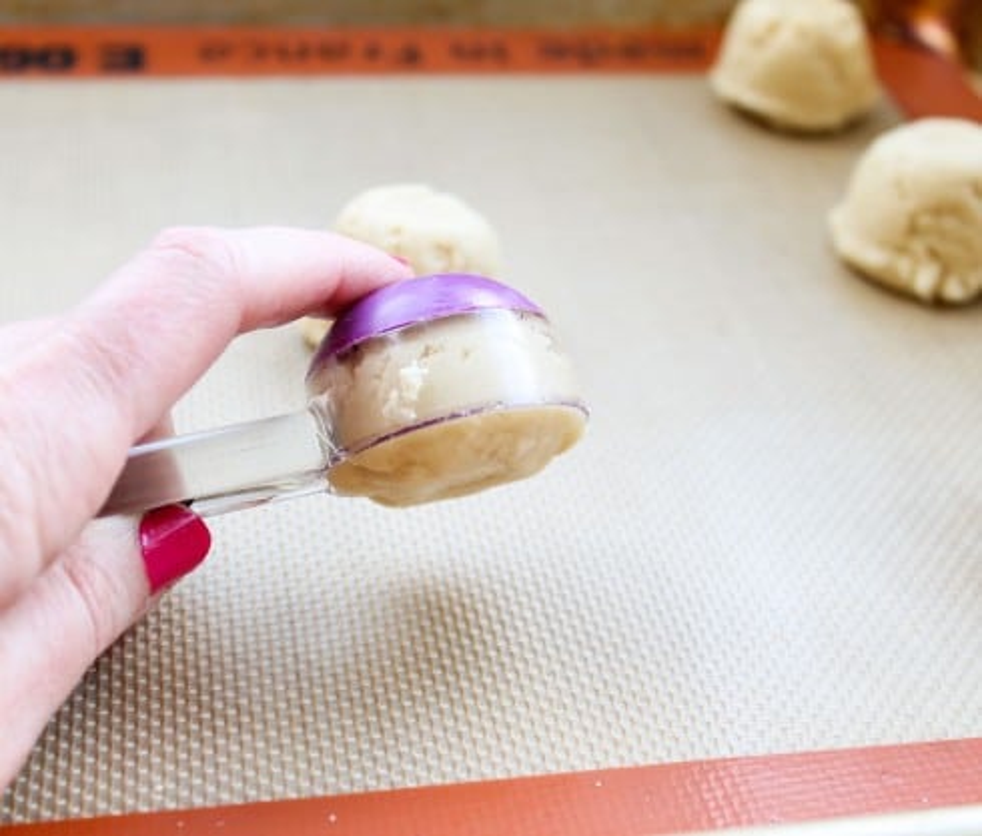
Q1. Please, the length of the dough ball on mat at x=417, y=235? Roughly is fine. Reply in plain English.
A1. That's around 4 cm.

